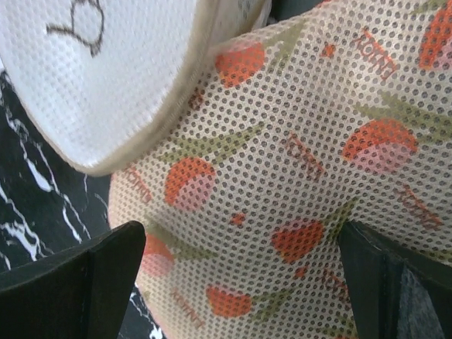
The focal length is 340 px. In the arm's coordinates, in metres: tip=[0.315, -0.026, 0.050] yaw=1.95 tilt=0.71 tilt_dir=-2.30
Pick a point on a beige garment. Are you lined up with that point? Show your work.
Beige garment: pixel (385, 114)
Going straight down, the gripper lands at: (241, 227)
Offset right in the image ≈ 0.055 m
Offset up in the image ≈ 0.050 m
Image right, in the arm's axes = (cos(yaw), sin(yaw)) = (cos(1.95), sin(1.95)) = (-0.370, 0.929)
Image up, in the arm's axes = (-sin(yaw), cos(yaw)) = (-0.929, -0.370)
Move = offset right · image right + offset up · image up = 0.055 · (-0.370, 0.929) + 0.050 · (-0.929, -0.370) = (-0.067, 0.033) m
New position = tip + move = (0.315, -0.026) + (-0.067, 0.033) = (0.248, 0.007) m
Length of the move = √((-0.067)² + 0.033²) = 0.075 m
Lined up (within 0.02 m)? 0.075 ≥ 0.02, so no
